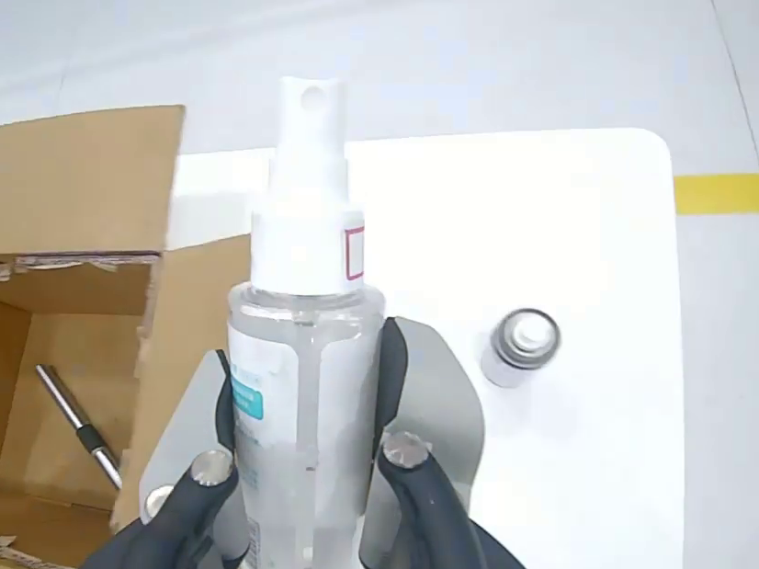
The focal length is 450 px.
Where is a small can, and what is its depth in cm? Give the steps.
Pixel: (521, 348)
Edges: (497, 325), (539, 368)
Apparent span = sqrt((539 - 497)**2 + (368 - 325)**2) = 60 px
Physical span ~ 4.1 cm
Distance from the camera = focal length * physical span / apparent span = 450 * 4.1 / 60 = 30.7 cm
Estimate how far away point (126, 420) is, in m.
0.479
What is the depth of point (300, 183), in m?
0.095
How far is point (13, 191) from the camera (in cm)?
37.5
